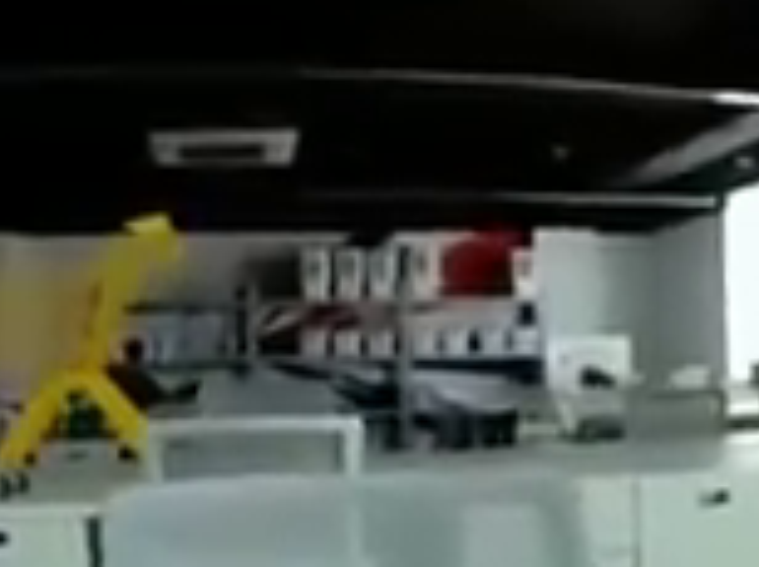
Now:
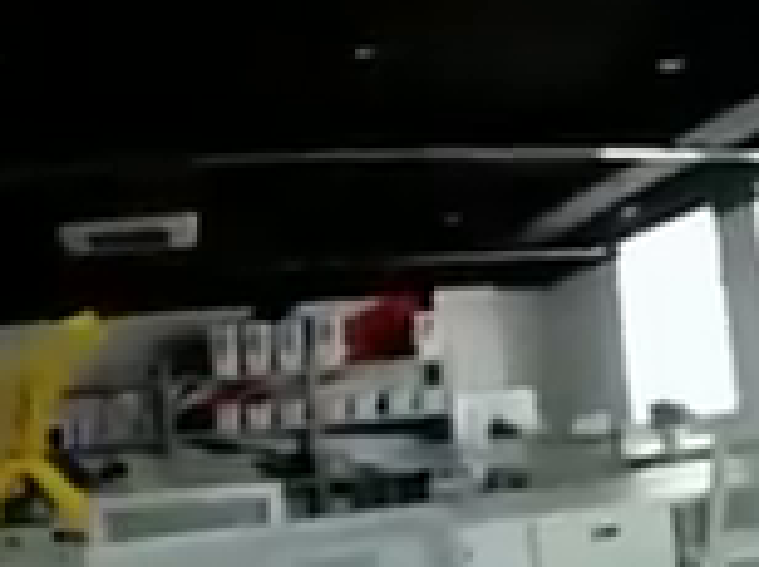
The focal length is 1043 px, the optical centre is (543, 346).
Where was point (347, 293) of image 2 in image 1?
[445, 225]
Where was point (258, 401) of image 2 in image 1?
[346, 328]
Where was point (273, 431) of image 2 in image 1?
[360, 360]
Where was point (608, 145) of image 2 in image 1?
[727, 89]
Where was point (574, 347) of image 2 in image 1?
[675, 299]
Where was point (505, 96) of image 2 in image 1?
[625, 27]
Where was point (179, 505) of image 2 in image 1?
[242, 433]
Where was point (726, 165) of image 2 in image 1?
out of view
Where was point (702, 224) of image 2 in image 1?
out of view
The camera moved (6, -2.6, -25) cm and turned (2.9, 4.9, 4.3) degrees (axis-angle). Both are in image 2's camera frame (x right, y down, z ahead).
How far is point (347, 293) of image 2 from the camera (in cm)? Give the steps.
In image 1: (445, 225)
Lens distortion: small
Corrected for the turn = (445, 225) rotated by (-2.9, -4.9, -4.3) degrees = (348, 288)
Parallax in y = 288 − 293 = -5 px, too small to triangulate
Depth by eye ≈ 561.6 cm
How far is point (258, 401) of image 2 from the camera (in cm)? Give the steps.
In image 1: (346, 328)
Lens distortion: too large to triangulate
Depth by eye ≈ 515.3 cm
